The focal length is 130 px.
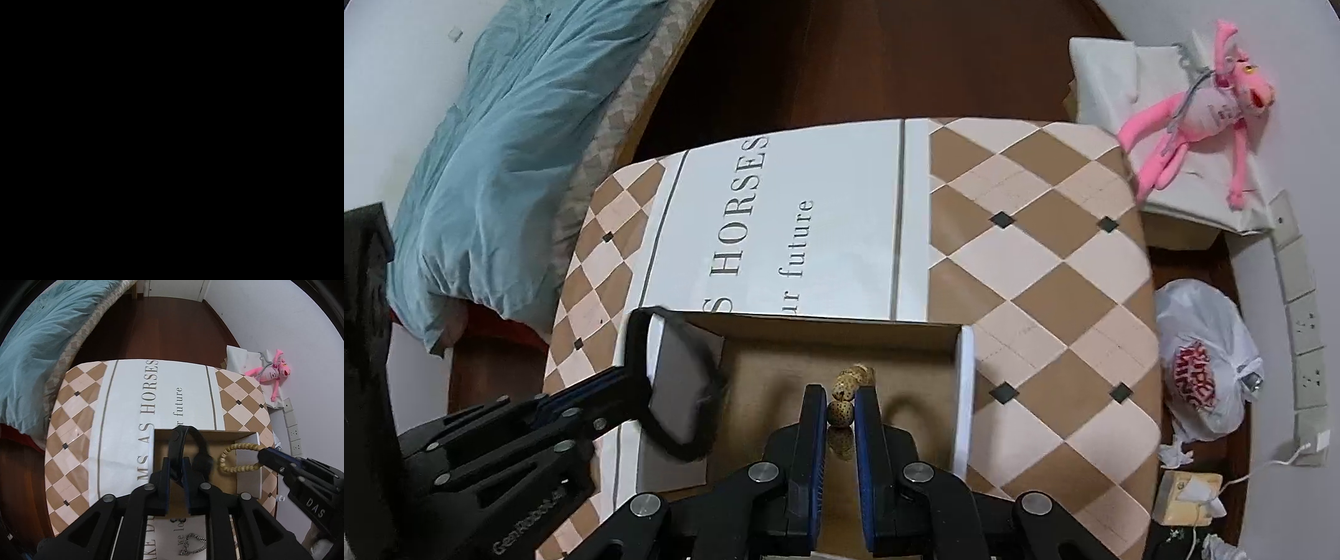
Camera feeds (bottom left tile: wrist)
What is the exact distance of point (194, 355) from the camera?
0.92 meters

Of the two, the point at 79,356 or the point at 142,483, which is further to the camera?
the point at 79,356

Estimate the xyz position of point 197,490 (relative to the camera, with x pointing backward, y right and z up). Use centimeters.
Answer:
(-7.9, 1.6, -4.2)

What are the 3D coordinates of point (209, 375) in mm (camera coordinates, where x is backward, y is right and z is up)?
(-306, 94, 128)

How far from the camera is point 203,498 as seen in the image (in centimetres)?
7.2

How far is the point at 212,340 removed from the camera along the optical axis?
1041mm

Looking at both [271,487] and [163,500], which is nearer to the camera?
[163,500]

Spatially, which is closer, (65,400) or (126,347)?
(65,400)

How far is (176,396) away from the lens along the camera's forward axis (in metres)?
0.27

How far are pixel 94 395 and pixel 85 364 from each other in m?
0.12

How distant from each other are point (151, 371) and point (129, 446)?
175 millimetres

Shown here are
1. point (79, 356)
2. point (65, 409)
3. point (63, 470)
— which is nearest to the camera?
point (63, 470)

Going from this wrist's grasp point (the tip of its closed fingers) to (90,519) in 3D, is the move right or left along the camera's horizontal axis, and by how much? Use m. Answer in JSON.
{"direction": "left", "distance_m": 0.044}

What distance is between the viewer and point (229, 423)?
0.900 feet

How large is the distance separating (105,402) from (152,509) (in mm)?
241

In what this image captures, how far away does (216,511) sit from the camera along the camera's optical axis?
0.183 feet

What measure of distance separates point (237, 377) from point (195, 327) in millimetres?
1164

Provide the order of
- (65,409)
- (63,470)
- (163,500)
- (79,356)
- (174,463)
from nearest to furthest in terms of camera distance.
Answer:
(163,500) < (174,463) < (63,470) < (65,409) < (79,356)

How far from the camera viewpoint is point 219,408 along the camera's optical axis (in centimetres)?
28.2

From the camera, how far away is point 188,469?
103mm

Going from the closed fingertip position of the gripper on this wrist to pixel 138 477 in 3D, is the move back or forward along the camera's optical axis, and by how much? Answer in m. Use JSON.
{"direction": "forward", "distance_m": 0.085}

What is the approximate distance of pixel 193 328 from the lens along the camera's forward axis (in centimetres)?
105.8

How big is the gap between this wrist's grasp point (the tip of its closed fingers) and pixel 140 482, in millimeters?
119

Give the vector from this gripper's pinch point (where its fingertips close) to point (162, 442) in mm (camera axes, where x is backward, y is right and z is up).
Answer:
(-105, -18, 5)

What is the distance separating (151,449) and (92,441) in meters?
0.14

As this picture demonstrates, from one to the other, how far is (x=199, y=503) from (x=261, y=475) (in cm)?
17.5

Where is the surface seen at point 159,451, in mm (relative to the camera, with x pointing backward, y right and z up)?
(-231, -24, -45)
